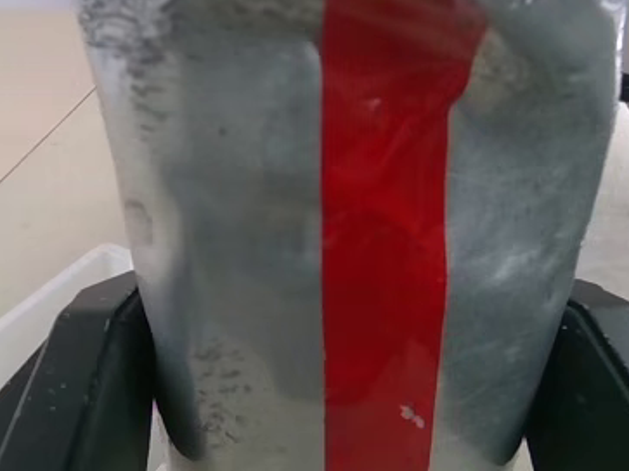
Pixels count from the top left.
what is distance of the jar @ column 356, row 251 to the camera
6.3 cm
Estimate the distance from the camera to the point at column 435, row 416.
7.5 cm
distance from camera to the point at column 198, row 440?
8.1 cm
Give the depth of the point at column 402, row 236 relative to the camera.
6.3 cm
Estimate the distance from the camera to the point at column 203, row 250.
6.5 cm
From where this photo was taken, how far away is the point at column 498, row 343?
7.2 cm
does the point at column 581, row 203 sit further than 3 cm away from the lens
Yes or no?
Yes
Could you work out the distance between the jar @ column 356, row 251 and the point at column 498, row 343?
2.0 cm
